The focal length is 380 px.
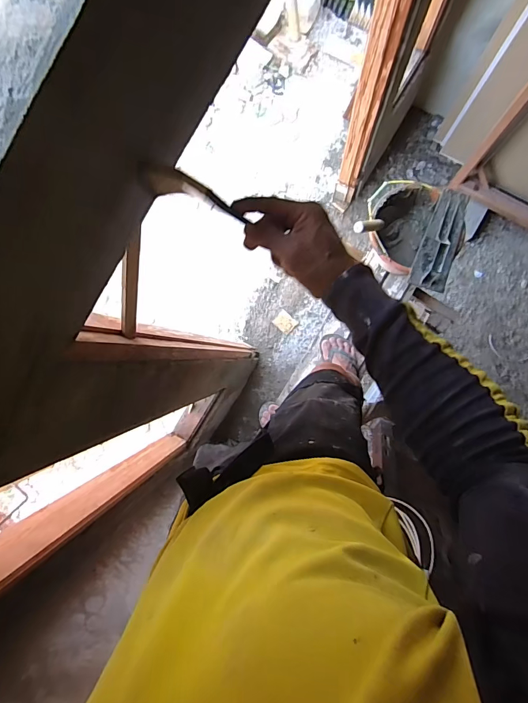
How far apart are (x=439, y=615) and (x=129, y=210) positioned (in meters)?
0.442

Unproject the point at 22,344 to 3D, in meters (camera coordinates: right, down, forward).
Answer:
(-0.247, -0.007, 0.382)

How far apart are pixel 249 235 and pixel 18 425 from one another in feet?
1.196

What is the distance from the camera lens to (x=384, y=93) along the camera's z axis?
4.961ft

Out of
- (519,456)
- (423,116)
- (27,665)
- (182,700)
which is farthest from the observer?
(423,116)

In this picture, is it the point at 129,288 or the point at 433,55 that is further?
the point at 433,55

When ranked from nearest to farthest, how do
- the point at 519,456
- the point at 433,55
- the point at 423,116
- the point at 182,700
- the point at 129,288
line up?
the point at 182,700 < the point at 519,456 < the point at 129,288 < the point at 433,55 < the point at 423,116

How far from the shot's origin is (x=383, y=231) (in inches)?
48.25

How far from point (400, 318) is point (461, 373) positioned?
73 millimetres

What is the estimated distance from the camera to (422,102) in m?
2.217

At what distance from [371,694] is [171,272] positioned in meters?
2.481

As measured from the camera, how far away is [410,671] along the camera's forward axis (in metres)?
0.177

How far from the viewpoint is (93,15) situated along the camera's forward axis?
0.864ft

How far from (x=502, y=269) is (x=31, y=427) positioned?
8.768 ft

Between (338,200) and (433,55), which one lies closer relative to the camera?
(433,55)

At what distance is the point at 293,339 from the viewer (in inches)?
99.64

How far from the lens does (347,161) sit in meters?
1.994

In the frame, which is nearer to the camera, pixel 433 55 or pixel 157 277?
pixel 433 55

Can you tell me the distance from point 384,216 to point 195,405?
126.5 cm

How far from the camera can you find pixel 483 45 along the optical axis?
181.2 centimetres

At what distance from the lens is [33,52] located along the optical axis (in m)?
0.258

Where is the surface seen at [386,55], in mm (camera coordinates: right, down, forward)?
(416, -1011, 1303)

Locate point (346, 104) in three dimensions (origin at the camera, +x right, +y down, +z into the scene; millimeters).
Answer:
(520, -1578, 2430)
